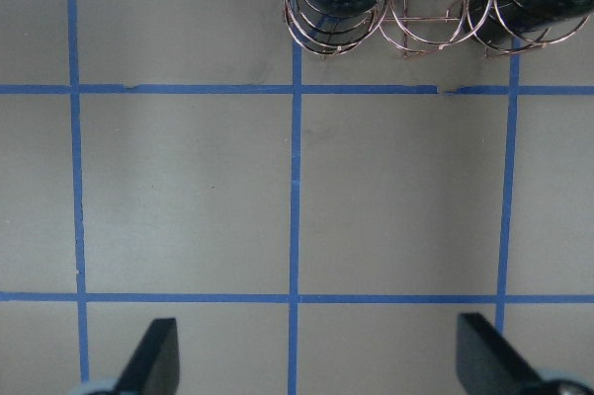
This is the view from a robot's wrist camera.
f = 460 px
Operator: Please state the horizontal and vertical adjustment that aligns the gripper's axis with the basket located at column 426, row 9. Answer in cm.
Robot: 14.6 centimeters right, 18.1 centimeters up
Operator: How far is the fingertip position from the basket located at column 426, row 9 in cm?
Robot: 42.9 centimeters
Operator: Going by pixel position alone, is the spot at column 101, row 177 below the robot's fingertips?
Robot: no
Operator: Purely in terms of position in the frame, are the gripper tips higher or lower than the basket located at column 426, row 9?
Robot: lower
